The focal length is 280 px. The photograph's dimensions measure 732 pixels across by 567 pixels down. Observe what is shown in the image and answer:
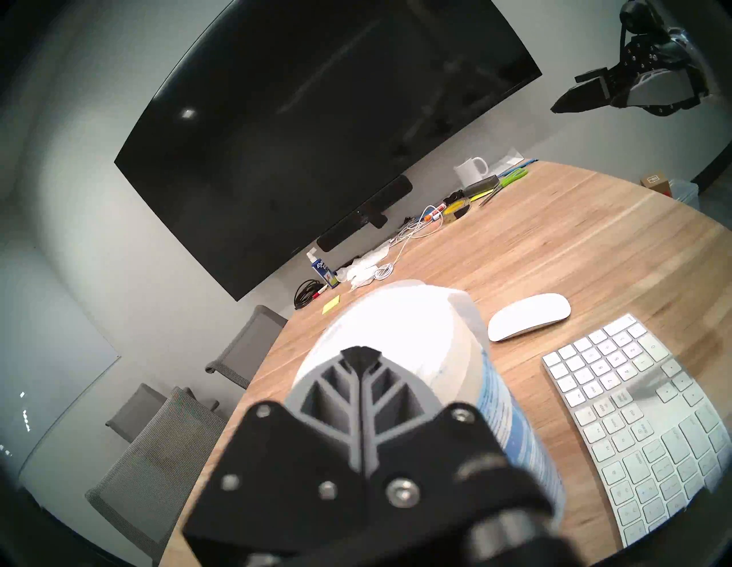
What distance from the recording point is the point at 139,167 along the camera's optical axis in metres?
1.143

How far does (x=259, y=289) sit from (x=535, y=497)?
5.217 ft

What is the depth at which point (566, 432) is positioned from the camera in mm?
225

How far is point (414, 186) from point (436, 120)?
29.4 centimetres

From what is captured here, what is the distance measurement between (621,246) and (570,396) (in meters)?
0.254

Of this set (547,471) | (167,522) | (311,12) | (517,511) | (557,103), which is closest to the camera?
(517,511)

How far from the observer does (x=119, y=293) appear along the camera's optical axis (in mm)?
1661

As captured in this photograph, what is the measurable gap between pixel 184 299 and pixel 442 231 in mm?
1553

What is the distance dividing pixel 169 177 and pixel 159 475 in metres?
1.181

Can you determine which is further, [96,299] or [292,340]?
[96,299]

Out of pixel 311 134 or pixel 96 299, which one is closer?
pixel 311 134

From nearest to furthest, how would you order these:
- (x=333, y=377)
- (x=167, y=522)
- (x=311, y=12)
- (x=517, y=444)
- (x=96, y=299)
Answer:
(x=333, y=377) < (x=517, y=444) < (x=167, y=522) < (x=311, y=12) < (x=96, y=299)

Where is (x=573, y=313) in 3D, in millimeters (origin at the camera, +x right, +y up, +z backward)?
(262, -40, -323)

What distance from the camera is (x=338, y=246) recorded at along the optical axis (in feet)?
4.406

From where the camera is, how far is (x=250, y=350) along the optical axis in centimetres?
107.2

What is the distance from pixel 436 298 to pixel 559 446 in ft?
0.706

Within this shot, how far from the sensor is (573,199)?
523mm

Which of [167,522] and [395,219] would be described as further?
[395,219]

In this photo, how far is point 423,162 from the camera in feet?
3.783

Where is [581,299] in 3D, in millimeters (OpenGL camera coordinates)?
(280, -23, -330)

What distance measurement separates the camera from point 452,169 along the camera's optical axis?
3.789 ft

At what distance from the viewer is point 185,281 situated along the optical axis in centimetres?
154.8

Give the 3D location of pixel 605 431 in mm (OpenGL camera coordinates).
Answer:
(204, -126, -193)
